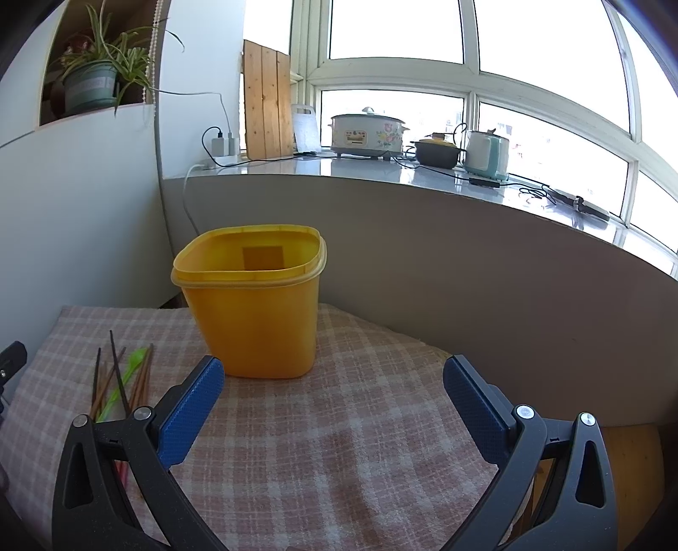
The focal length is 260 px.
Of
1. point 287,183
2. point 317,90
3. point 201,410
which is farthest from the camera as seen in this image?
point 317,90

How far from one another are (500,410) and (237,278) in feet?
0.596

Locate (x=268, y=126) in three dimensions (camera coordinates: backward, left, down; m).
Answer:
(-0.759, 0.225, -0.532)

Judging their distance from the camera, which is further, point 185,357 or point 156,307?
point 156,307

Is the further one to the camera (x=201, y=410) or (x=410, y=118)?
(x=410, y=118)

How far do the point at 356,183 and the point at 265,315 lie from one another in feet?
0.736

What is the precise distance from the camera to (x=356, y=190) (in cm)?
34.3

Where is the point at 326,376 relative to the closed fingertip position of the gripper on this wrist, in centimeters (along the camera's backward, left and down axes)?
(-14.3, 0.9, 6.7)

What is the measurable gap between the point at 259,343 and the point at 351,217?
22.0cm

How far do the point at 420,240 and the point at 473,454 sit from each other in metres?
0.269

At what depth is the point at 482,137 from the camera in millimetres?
627

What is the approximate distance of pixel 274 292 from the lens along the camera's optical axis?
0.645 feet

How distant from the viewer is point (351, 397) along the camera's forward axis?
0.813ft

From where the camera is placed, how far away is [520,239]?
277mm

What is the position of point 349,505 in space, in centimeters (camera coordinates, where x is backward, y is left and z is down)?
(-14.7, -1.2, 17.4)

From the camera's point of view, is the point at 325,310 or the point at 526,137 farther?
the point at 526,137

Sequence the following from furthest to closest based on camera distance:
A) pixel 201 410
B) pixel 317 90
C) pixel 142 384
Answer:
1. pixel 317 90
2. pixel 142 384
3. pixel 201 410

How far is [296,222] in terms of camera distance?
40.1 centimetres

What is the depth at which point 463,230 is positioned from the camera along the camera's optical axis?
1.009 ft

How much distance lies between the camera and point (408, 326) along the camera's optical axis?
40.2 cm

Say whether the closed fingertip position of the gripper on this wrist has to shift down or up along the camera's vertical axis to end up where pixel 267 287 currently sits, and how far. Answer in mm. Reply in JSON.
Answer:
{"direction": "up", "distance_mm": 32}

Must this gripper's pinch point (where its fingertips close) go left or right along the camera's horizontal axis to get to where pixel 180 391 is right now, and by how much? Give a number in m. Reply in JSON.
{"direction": "left", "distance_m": 0.056}

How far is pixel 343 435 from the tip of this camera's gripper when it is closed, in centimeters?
12.9

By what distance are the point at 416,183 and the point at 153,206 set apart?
1.878ft

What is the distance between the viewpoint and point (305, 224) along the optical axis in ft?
1.301

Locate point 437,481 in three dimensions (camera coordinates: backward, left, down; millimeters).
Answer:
(-156, -86, 165)

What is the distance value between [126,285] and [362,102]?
108.4 centimetres
